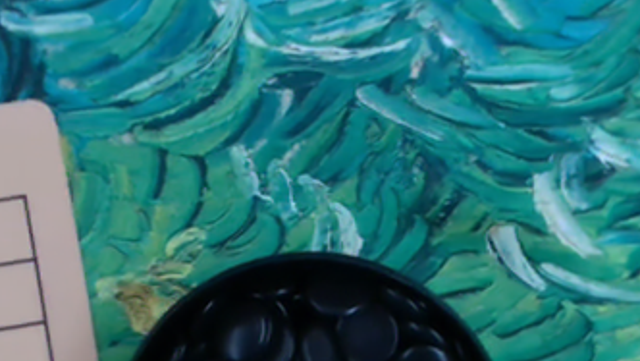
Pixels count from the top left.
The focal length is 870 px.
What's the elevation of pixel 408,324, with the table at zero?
3.6 cm
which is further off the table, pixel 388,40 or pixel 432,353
pixel 432,353
